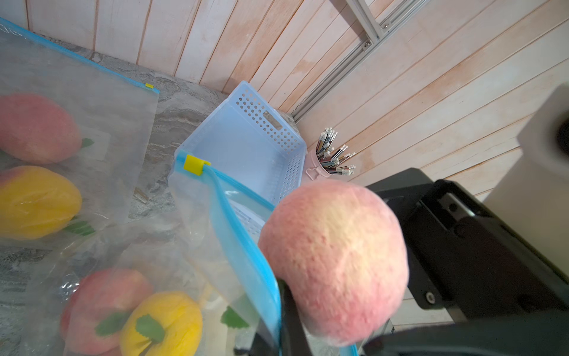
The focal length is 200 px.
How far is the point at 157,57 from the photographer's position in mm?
426

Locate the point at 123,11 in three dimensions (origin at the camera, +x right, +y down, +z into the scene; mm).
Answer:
(-265, -272, 339)

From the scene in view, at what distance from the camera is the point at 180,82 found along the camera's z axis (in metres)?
0.48

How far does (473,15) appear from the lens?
49.1 cm

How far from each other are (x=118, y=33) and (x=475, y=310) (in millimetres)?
572

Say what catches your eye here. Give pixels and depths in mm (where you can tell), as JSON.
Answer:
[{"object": "small yellow slider", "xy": [193, 165]}, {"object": "peach", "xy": [334, 262], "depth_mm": 75}, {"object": "blue zipper strip", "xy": [234, 241]}]

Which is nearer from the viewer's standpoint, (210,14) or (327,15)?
(210,14)

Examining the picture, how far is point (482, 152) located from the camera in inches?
19.62

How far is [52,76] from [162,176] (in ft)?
0.69

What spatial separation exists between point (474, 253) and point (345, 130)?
630 millimetres

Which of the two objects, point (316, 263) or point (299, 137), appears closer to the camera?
point (316, 263)

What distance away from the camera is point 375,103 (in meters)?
0.63

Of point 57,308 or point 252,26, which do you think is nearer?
point 57,308

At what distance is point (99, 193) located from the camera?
0.29 metres

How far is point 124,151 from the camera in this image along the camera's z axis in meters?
0.34

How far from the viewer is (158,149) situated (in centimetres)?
37.7

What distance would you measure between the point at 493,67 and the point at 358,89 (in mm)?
312

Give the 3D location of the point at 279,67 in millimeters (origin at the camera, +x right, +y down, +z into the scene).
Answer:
(1, -313, 585)
